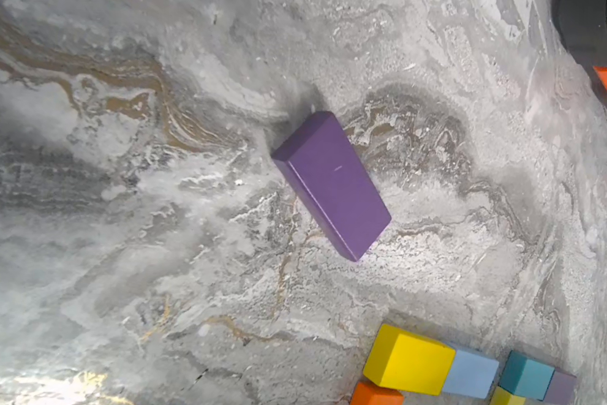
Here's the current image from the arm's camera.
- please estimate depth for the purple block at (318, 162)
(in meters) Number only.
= 0.170
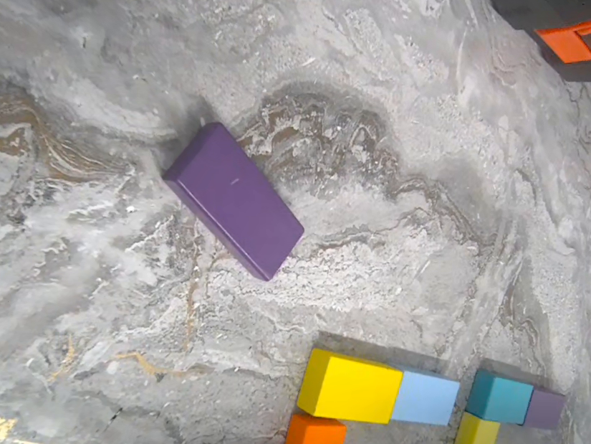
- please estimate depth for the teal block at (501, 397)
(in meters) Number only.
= 0.343
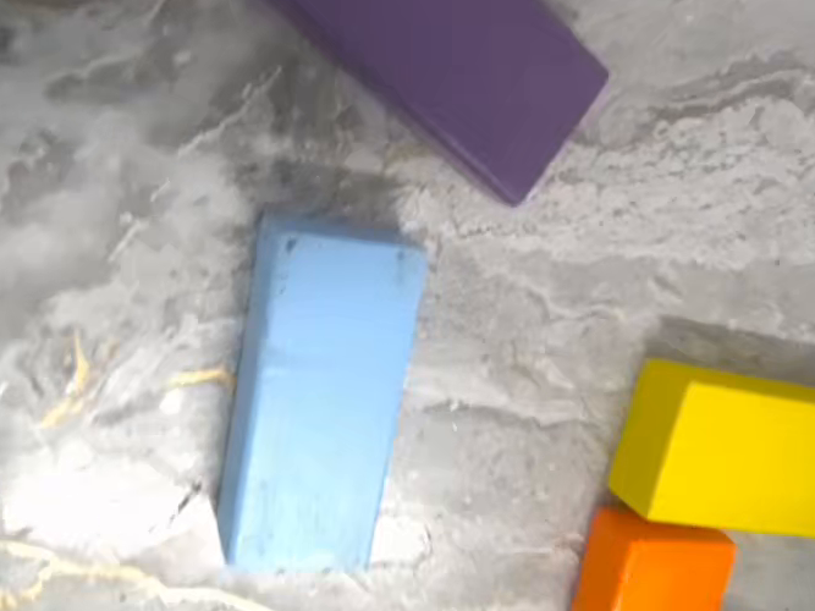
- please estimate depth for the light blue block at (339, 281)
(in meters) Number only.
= 0.143
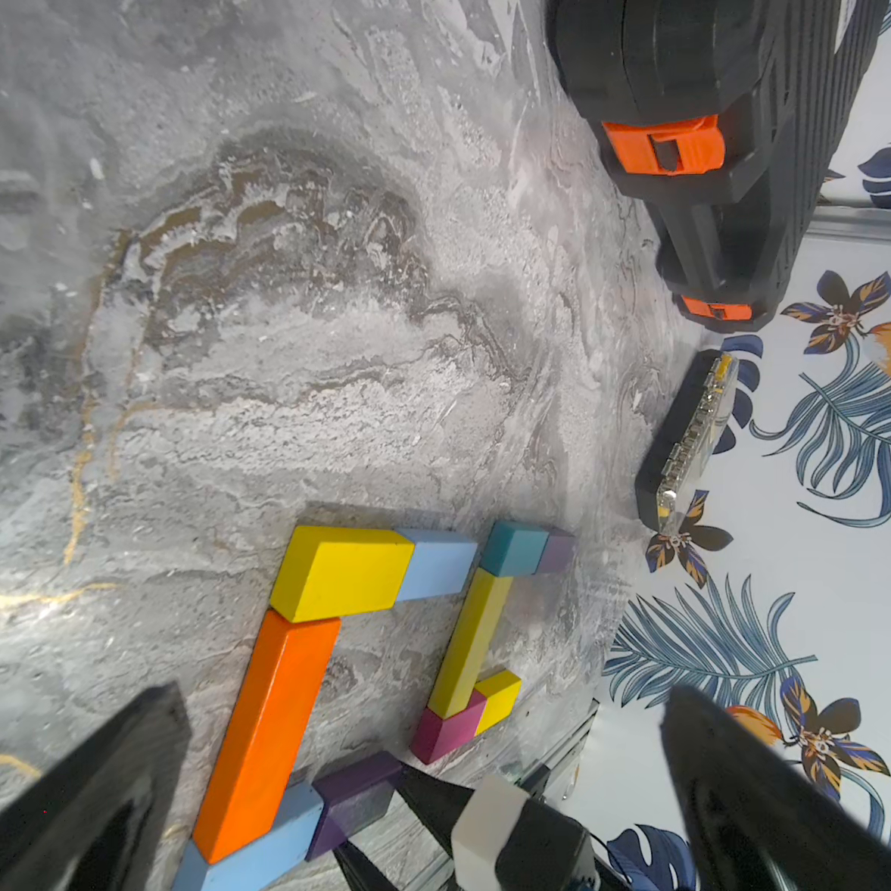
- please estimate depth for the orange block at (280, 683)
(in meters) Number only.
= 0.187
